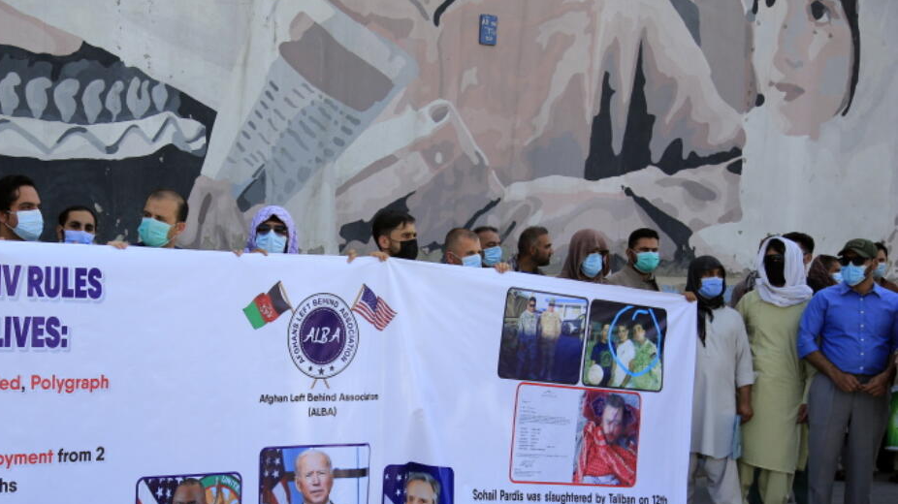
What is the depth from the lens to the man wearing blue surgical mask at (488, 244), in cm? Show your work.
Edges: (485, 225), (495, 267)
True span across the line of sight: about 26.7 cm
Apparent span = sqrt((495 - 485)^2 + (267 - 225)^2) = 43 px
Focal length: about 1220 px
Distance = focal length * true span / apparent span = 1220 * 26.7 / 43 = 757.5 cm
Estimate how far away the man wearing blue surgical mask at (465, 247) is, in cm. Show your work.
Edges: (443, 249), (481, 249)
True span across the line of sight: about 21.9 cm
Apparent span = 481 - 443 = 38 px
Distance = focal length * true span / apparent span = 1220 * 21.9 / 38 = 703.1 cm
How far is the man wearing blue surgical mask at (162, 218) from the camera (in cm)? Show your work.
Edges: (162, 189), (162, 248)
True span across the line of sight: about 29.2 cm
Apparent span = 248 - 189 = 59 px
Distance = focal length * true span / apparent span = 1220 * 29.2 / 59 = 603.8 cm
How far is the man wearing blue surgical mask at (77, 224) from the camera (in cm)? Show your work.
Edges: (57, 224), (97, 224)
True span across the line of sight: about 19.1 cm
Apparent span = 97 - 57 = 40 px
Distance = focal length * true span / apparent span = 1220 * 19.1 / 40 = 582.5 cm
